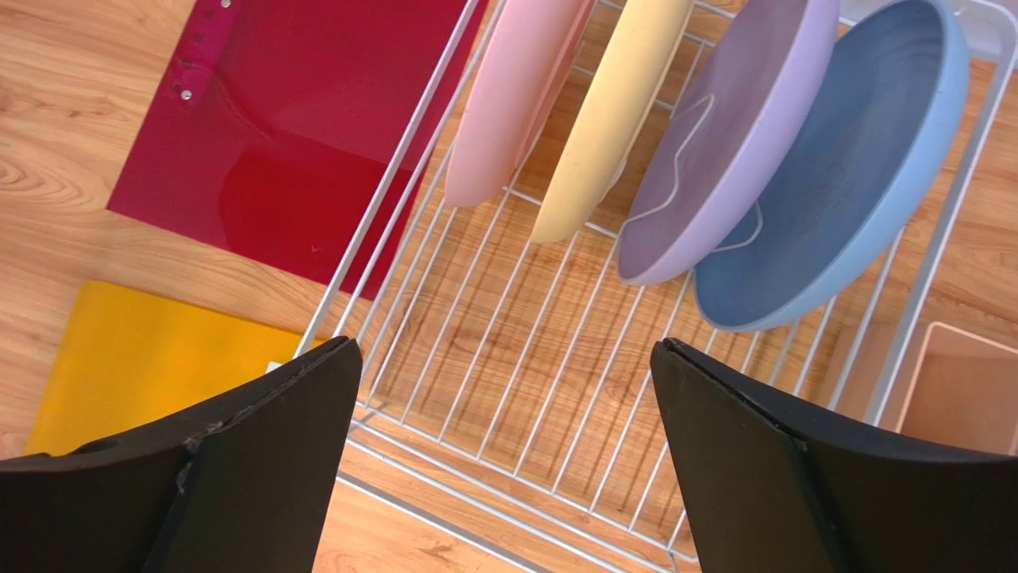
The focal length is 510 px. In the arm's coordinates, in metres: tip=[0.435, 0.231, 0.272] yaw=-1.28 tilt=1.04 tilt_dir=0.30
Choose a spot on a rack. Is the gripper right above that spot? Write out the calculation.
Rack: pixel (507, 335)
Spot straight below the gripper: (512, 357)
Error right in the image: about -0.003 m
Error up in the image: about 0.017 m
Image right, in the arm's axes = (cos(yaw), sin(yaw)) = (cos(-1.28), sin(-1.28)) = (0.287, -0.958)
Image up, in the arm's axes = (-sin(yaw), cos(yaw)) = (0.958, 0.287)
Move = error right * image right + error up * image up = -0.003 * (0.287, -0.958) + 0.017 * (0.958, 0.287) = (0.015, 0.008) m
Goal = tip + move = (0.435, 0.231) + (0.015, 0.008) = (0.450, 0.239) m
Distance to move = sqrt(0.015^2 + 0.008^2) = 0.017 m
Lined up (within 0.02 m)? 0.017 < 0.02, so yes
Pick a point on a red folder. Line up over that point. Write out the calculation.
Red folder: pixel (295, 78)
Spot straight below the gripper: (512, 357)
Error right in the image: about -0.180 m
Error up in the image: about 0.233 m
Image right, in the arm's axes = (cos(yaw), sin(yaw)) = (cos(-1.28), sin(-1.28)) = (0.287, -0.958)
Image up, in the arm's axes = (-sin(yaw), cos(yaw)) = (0.958, 0.287)
Move = error right * image right + error up * image up = -0.180 * (0.287, -0.958) + 0.233 * (0.958, 0.287) = (0.172, 0.239) m
Goal = tip + move = (0.435, 0.231) + (0.172, 0.239) = (0.607, 0.470) m
Distance to move = sqrt(0.172^2 + 0.239^2) = 0.294 m
Lined up before the move (within 0.02 m)? 0.294 >= 0.02, so no
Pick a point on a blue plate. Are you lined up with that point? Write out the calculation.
Blue plate: pixel (843, 196)
Spot straight below the gripper: (512, 357)
Error right in the image: about 0.164 m
Error up in the image: about 0.074 m
Image right, in the arm's axes = (cos(yaw), sin(yaw)) = (cos(-1.28), sin(-1.28)) = (0.287, -0.958)
Image up, in the arm's axes = (-sin(yaw), cos(yaw)) = (0.958, 0.287)
Move = error right * image right + error up * image up = 0.164 * (0.287, -0.958) + 0.074 * (0.958, 0.287) = (0.118, -0.136) m
Goal = tip + move = (0.435, 0.231) + (0.118, -0.136) = (0.553, 0.095) m
Distance to move = sqrt(0.118^2 + (-0.136)^2) = 0.180 m
Lined up (within 0.02 m)? 0.180 >= 0.02, so no
